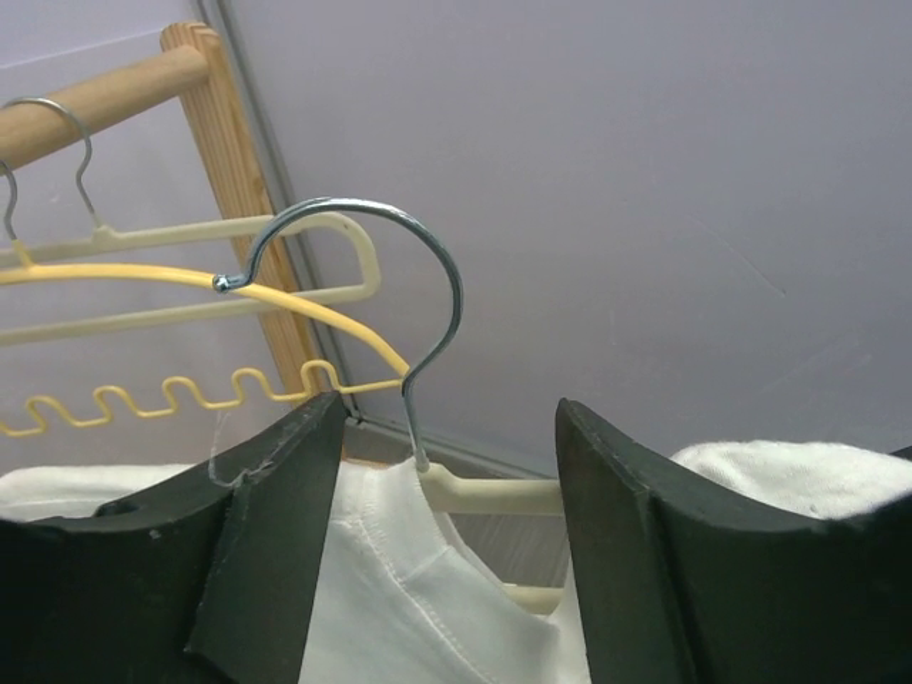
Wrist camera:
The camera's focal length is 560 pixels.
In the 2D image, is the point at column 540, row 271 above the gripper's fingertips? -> Yes
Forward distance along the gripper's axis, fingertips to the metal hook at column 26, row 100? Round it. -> Roughly 0.21 meters
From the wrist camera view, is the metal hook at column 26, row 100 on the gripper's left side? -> Yes
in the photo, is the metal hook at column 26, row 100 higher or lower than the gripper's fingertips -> Higher
